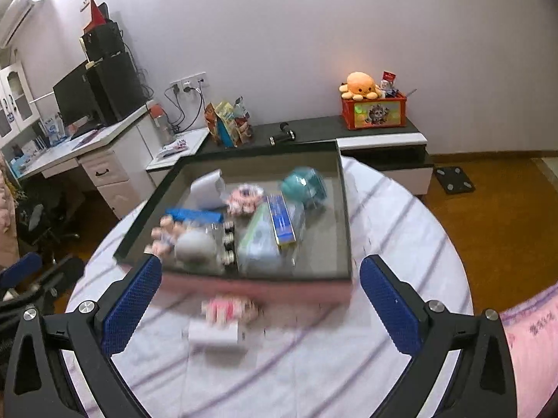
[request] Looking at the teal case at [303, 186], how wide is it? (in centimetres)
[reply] 5.7 cm
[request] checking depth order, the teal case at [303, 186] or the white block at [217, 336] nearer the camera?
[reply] the white block
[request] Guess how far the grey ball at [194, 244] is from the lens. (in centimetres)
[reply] 23.3 cm
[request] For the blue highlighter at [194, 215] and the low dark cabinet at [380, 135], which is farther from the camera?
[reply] the low dark cabinet
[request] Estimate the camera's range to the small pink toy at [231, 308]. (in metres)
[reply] 0.192 m
